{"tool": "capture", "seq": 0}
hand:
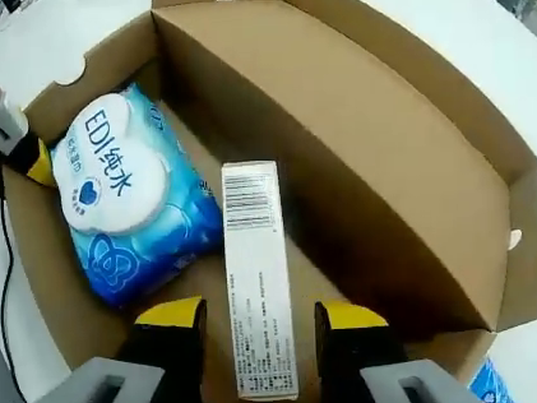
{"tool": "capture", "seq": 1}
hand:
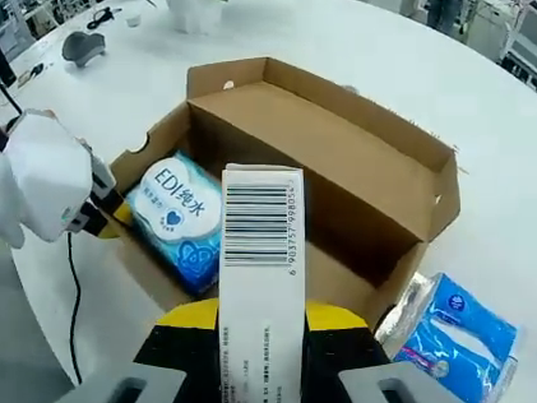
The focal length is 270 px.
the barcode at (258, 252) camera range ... 4 inches.
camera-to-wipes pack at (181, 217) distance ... 10 inches.
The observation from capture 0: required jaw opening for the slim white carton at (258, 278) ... 1 inch.
